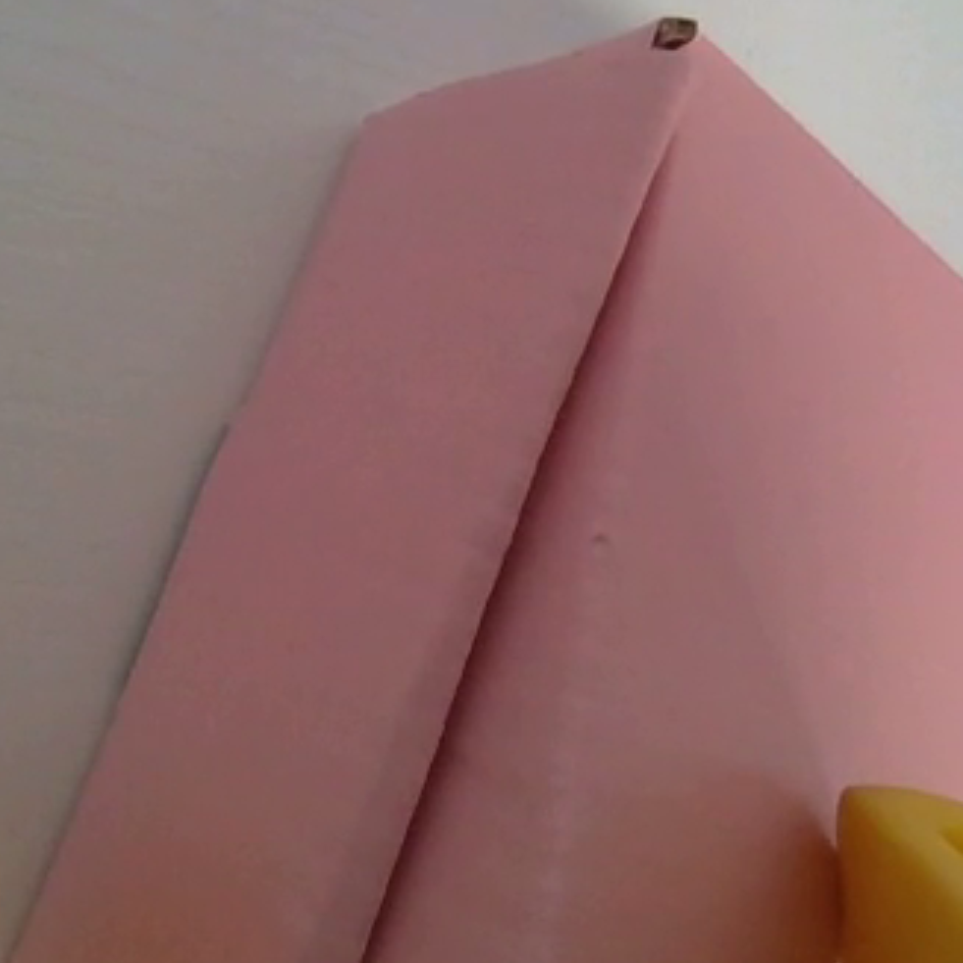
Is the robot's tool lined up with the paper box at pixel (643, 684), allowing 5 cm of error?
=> Yes.
